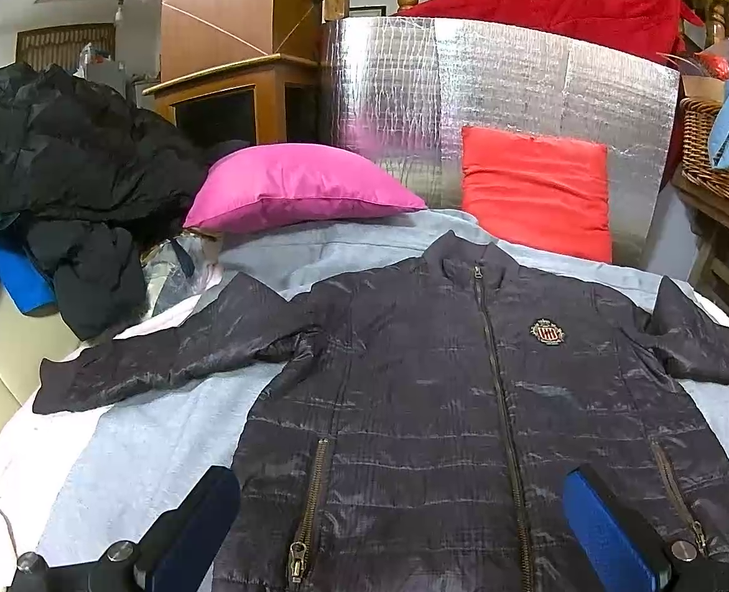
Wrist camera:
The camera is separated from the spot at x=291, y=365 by 409 mm.
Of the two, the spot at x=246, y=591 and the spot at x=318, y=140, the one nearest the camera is the spot at x=246, y=591.
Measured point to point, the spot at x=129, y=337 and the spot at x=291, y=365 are 306 mm apart.
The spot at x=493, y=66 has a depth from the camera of 865 mm.
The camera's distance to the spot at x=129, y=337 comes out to 510 mm.
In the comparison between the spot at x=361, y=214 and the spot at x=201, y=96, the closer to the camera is the spot at x=361, y=214.
